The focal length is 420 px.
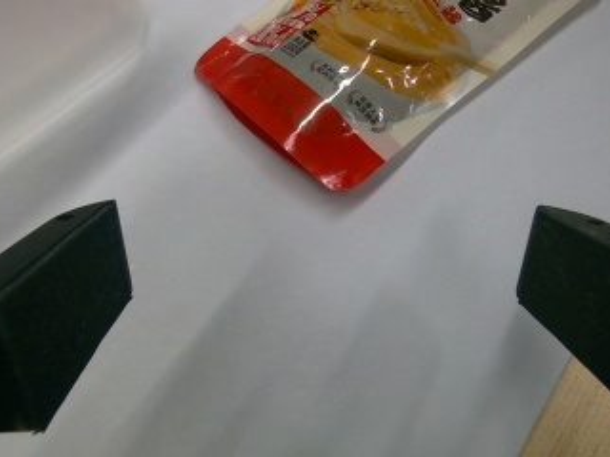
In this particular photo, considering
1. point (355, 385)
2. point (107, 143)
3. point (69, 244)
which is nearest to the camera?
point (69, 244)

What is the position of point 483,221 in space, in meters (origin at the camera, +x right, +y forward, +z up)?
(0.057, 0.135, 0.002)

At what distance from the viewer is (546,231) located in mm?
82

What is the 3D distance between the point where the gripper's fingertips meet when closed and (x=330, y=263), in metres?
0.02

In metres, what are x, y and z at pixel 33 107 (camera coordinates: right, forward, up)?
(-0.110, 0.164, 0.049)

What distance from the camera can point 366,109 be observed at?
5.54 inches

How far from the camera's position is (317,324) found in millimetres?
123

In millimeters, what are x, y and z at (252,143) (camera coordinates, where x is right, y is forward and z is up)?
(-20, 155, 32)

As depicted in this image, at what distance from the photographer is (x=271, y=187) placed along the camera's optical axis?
14.6 cm

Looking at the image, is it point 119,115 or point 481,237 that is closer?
point 481,237

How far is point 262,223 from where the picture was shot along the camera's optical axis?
0.14 metres

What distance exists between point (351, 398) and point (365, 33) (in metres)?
0.12

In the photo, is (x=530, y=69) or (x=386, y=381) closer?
(x=386, y=381)

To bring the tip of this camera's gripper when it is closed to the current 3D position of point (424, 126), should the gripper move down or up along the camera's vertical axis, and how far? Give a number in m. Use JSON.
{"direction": "up", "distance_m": 0.038}

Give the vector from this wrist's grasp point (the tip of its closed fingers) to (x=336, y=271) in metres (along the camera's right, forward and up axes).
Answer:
(0.003, 0.019, -0.011)

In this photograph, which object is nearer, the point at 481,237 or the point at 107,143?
the point at 481,237

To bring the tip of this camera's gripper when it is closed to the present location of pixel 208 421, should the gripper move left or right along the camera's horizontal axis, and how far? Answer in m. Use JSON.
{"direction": "left", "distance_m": 0.034}

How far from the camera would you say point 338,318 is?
0.12 m

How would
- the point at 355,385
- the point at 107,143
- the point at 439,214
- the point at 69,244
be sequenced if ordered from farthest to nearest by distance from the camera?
the point at 107,143, the point at 439,214, the point at 355,385, the point at 69,244

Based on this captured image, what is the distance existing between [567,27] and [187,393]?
0.20 m

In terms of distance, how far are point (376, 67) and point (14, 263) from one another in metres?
0.12

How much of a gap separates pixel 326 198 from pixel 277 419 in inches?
2.79

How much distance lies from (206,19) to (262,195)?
0.10 m

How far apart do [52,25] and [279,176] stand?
3.84 inches

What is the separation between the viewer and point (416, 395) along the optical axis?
113 millimetres

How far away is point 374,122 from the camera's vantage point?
0.461ft

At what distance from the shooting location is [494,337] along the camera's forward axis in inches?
4.66
